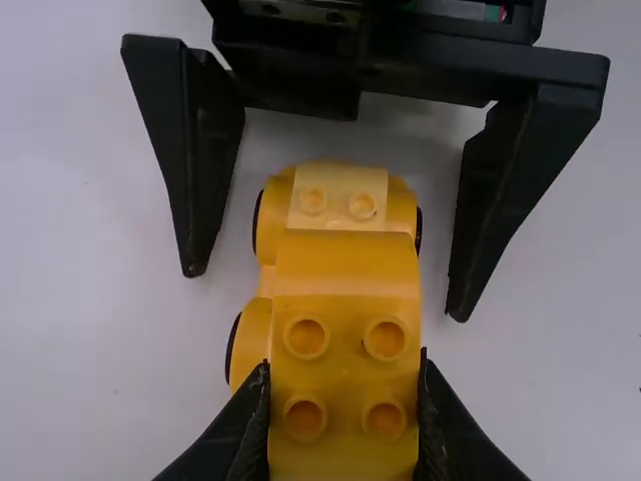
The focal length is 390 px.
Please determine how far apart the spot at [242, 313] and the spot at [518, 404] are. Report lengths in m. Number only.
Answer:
0.109
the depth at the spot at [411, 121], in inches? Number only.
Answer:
7.2
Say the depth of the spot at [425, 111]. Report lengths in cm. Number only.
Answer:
18.5
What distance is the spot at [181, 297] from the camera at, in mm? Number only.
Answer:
158
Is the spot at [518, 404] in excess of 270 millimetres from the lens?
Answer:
nope
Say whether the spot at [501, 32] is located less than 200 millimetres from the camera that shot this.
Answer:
yep
